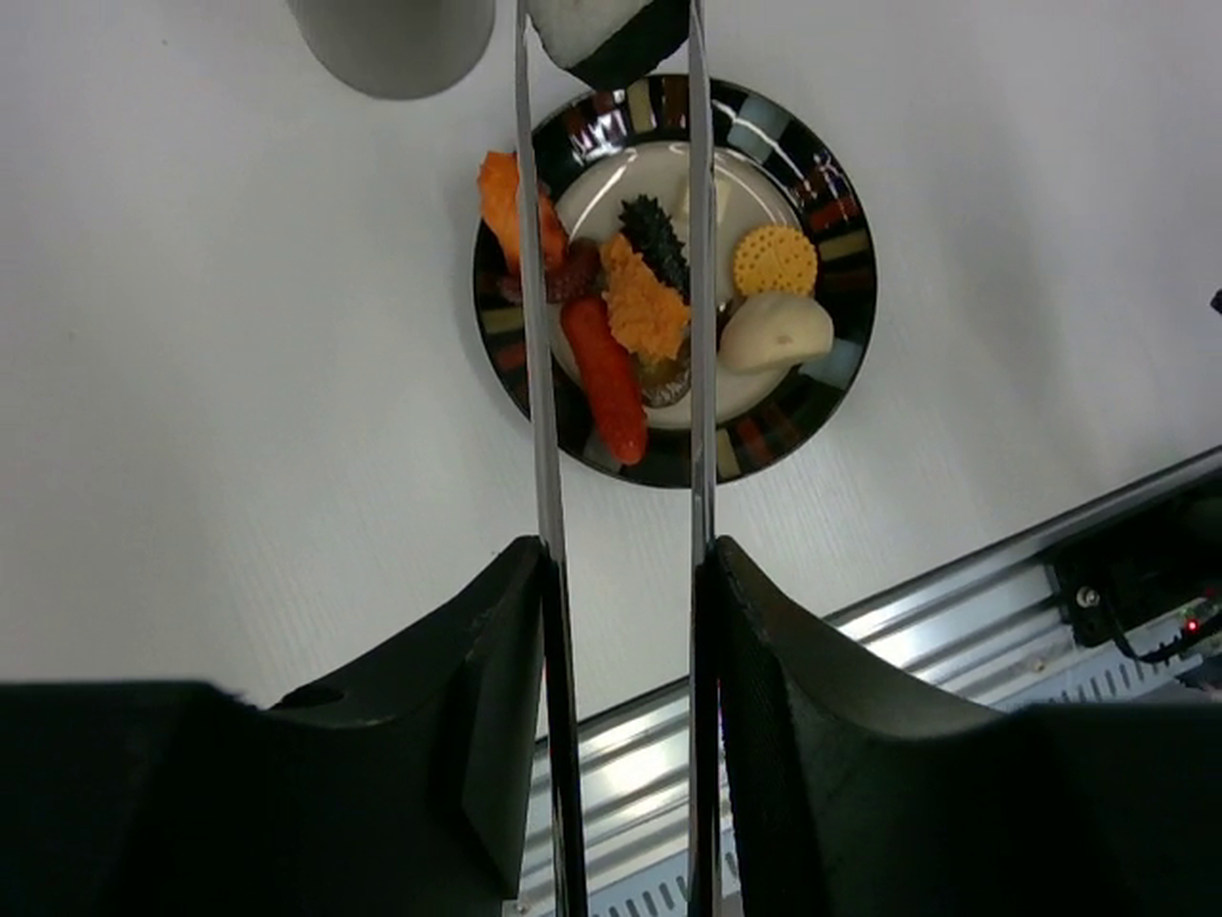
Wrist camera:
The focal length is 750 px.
depth of the red sausage at column 604, row 363
A) 18 centimetres
B) 181 centimetres
C) 39 centimetres
D) 84 centimetres
C
depth of the dark striped plate
A) 40 centimetres
B) 80 centimetres
C) 10 centimetres
D) 20 centimetres
A
Would the red sausage at column 604, row 363 go between two walls 5.2 centimetres apart?
A) Yes
B) No
A
